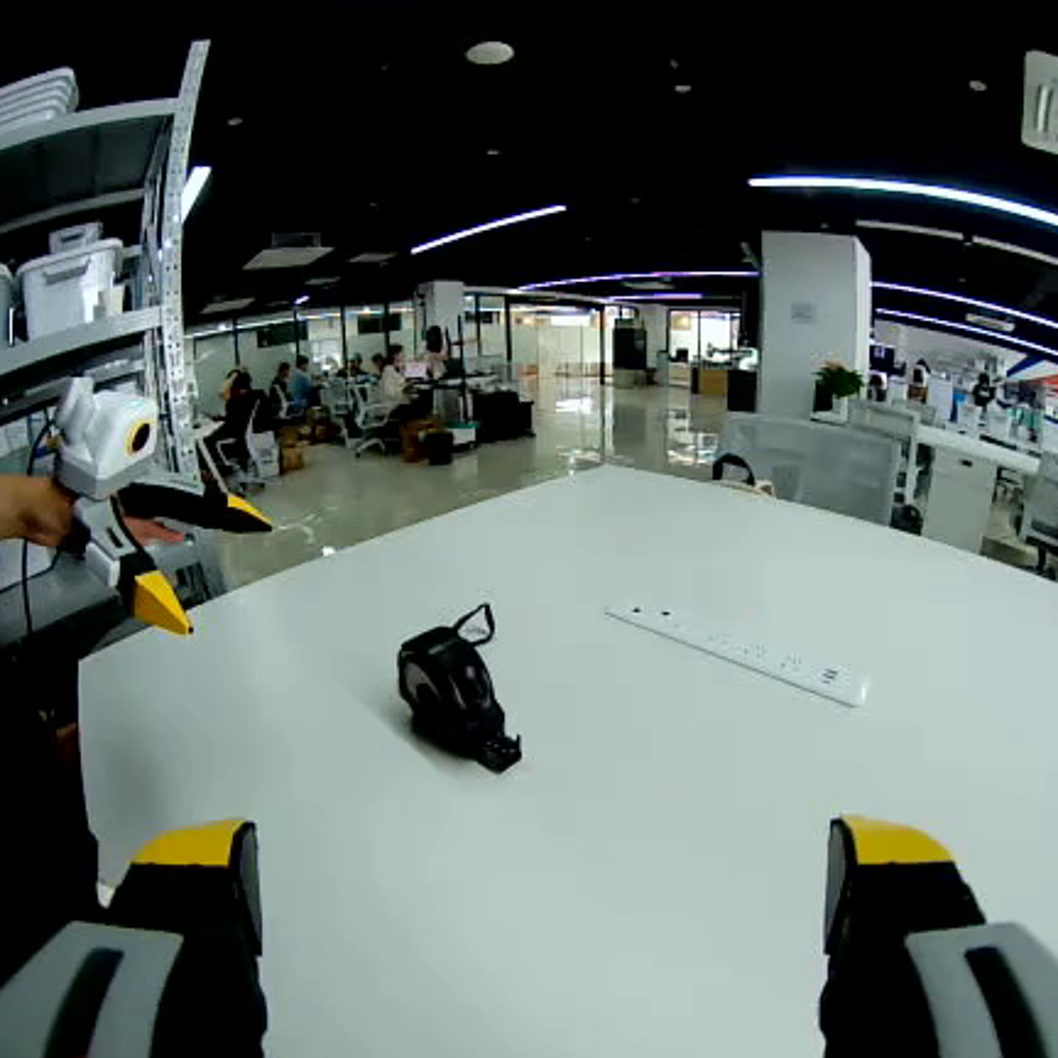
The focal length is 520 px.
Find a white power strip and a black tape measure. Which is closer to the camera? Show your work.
White power strip: pixel (738, 652), depth ~ 50.1 cm
Black tape measure: pixel (451, 684), depth ~ 36.6 cm
Comparison: 36.6 < 50.1
Closer: black tape measure
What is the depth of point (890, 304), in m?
4.55
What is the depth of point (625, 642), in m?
0.53
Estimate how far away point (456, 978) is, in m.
0.22
